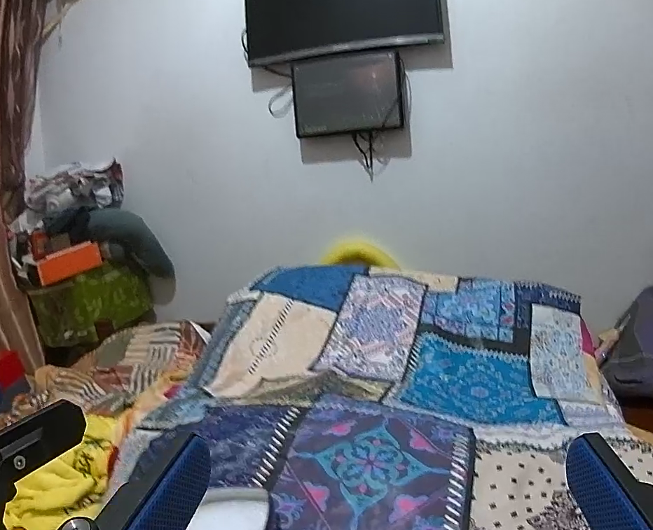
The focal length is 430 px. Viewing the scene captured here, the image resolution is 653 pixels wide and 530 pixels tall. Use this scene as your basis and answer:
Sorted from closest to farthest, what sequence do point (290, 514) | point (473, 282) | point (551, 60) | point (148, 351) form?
point (290, 514), point (473, 282), point (148, 351), point (551, 60)

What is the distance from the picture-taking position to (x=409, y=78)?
4.824 ft

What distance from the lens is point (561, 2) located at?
1222 mm

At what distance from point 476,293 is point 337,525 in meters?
0.652

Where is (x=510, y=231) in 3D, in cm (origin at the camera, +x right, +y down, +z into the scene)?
(68.0, -13.8, 151.6)

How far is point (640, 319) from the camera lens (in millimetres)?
1286

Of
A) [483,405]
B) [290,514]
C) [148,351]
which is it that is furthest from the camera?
[148,351]

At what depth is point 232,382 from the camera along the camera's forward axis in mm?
726

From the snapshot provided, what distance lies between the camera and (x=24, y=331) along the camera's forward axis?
1.628 metres

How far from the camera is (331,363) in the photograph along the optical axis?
2.543 ft

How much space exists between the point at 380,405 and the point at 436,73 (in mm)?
1307

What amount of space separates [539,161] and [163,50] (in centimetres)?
165.3

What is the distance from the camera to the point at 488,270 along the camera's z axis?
1.581 m

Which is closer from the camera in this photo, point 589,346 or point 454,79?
point 589,346

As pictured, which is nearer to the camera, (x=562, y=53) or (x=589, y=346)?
(x=589, y=346)

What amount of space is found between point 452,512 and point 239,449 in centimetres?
24.6

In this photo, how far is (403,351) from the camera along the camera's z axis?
0.782 meters

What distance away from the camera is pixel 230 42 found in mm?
1615

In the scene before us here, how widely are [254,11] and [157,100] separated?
0.601 m

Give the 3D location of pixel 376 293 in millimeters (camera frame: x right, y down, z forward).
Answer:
(109, 62, 941)

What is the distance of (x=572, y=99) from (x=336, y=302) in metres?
1.172

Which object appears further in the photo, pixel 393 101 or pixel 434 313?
pixel 393 101

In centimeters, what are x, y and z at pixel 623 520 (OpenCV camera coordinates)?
(6.4, 5.5, 6.6)
